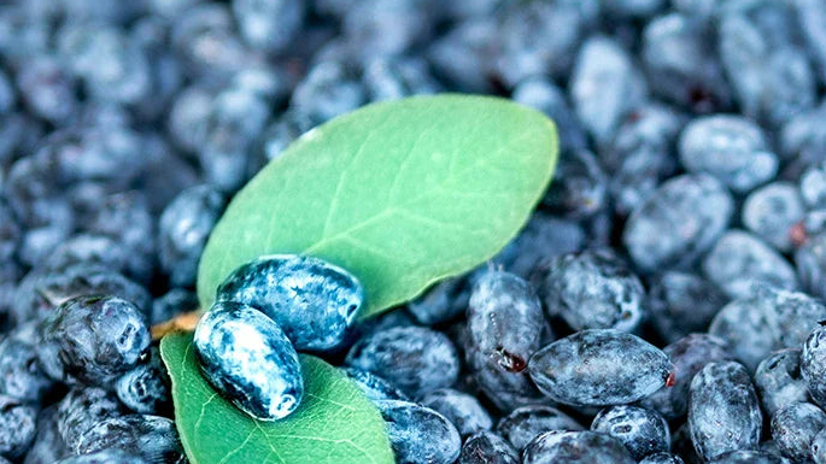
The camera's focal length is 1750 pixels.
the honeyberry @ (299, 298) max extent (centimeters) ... 1.7
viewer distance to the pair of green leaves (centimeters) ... 22.6
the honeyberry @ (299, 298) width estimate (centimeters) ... 1.0
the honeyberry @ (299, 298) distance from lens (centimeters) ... 21.5
